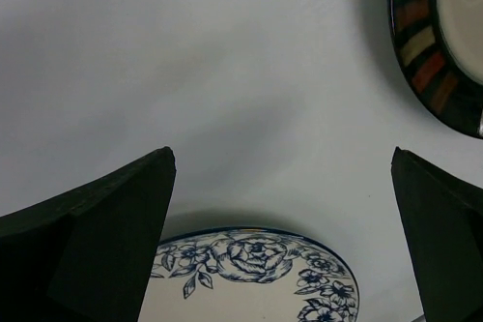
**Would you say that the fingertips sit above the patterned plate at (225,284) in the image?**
yes

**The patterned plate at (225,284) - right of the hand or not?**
no

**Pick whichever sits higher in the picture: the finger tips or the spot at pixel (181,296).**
the finger tips

